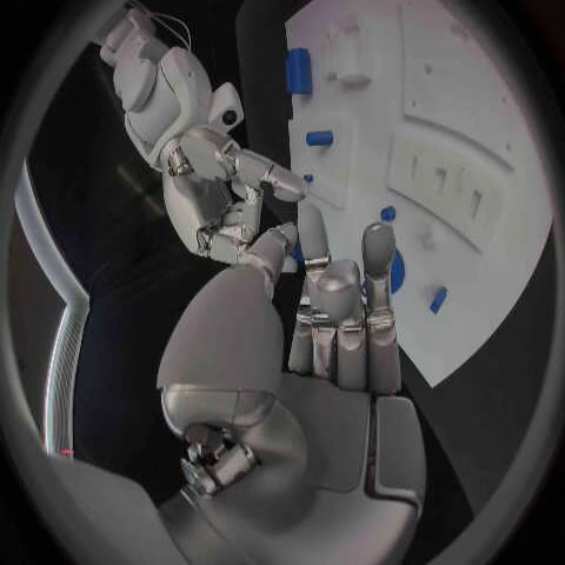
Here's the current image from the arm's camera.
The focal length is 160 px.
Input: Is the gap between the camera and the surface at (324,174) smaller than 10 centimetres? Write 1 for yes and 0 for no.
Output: 0
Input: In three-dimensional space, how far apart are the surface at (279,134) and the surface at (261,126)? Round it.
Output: 10 centimetres or so.
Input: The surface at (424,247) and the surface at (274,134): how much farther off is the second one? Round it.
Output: Close to 19 centimetres.
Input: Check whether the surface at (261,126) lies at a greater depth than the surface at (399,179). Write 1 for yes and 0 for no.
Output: 1
